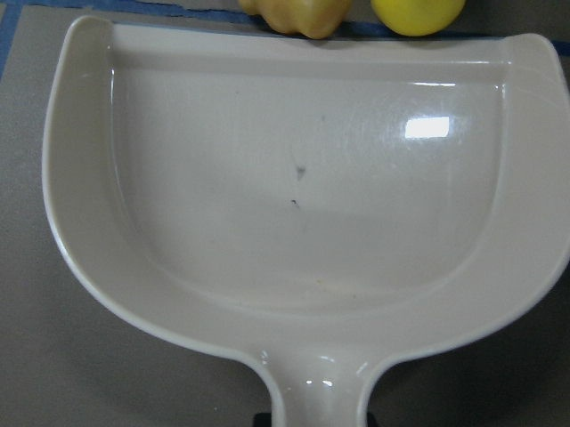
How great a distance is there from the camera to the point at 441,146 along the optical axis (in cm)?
22.3

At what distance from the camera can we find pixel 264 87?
0.228 metres

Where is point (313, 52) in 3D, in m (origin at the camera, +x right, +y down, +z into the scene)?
(0.015, -0.091, 0.229)

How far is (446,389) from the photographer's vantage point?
0.197 meters

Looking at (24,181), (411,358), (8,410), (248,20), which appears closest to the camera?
(411,358)

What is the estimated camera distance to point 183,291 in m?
0.198

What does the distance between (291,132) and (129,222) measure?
3.80 inches

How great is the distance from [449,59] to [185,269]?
180 millimetres

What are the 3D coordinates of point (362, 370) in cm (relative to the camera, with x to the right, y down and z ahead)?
(2.8, 5.6, 14.9)

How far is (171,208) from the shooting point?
213 mm

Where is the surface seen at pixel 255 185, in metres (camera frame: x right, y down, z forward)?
(-0.016, -0.016, 0.216)

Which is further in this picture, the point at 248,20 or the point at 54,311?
the point at 248,20

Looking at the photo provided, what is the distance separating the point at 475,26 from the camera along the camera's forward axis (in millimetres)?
249

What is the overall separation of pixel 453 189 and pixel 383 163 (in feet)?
0.128

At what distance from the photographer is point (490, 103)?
0.749 ft

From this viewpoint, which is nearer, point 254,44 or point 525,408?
point 525,408

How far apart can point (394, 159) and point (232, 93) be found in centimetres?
9.5

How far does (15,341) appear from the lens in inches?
7.81

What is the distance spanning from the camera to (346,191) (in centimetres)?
21.6

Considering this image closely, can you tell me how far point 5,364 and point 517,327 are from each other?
249 mm

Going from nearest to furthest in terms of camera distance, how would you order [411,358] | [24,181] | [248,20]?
[411,358]
[24,181]
[248,20]

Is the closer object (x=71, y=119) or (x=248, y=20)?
(x=71, y=119)

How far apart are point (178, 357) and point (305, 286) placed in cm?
6.9
